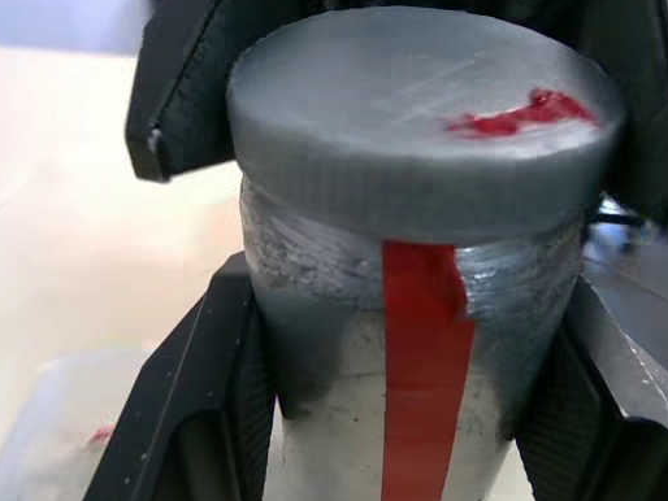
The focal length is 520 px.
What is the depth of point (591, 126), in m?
0.056
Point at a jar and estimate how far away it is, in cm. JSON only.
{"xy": [400, 354], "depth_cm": 6.0}
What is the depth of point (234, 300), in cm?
7.1
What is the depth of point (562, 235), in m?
0.059
